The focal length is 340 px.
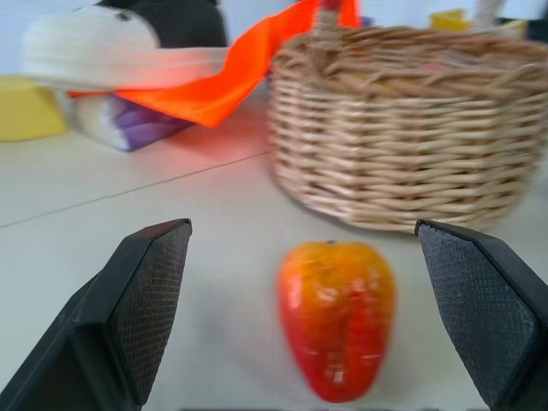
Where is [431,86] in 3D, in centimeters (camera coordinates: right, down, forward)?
(8.0, -6.1, 17.1)

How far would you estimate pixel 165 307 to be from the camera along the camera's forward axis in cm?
8.2

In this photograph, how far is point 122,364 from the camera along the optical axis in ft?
0.20

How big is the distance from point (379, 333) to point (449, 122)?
0.12 m

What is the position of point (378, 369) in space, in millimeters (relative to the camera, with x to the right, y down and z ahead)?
(43, 67, 138)

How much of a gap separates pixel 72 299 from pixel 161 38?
33.8 centimetres

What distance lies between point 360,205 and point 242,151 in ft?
0.50

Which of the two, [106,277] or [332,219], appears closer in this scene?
[106,277]

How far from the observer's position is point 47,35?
0.926 ft

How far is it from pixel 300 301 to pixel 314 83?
0.12 meters

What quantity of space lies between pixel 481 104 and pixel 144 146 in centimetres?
28.7

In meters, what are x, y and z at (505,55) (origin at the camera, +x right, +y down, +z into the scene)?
(0.182, -0.119, 0.262)

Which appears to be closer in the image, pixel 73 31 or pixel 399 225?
pixel 399 225

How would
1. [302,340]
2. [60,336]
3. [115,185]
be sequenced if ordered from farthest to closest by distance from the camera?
[115,185]
[302,340]
[60,336]

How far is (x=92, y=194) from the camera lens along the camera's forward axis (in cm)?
26.6

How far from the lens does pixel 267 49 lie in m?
0.32

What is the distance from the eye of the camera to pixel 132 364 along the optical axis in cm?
6.5

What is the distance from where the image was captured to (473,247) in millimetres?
75

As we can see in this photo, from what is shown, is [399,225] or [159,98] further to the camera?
[159,98]

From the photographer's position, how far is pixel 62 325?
0.191 ft

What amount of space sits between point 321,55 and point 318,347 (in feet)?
0.49

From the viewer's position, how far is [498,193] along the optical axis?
0.21 m

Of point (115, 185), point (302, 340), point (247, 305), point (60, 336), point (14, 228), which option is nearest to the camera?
point (60, 336)
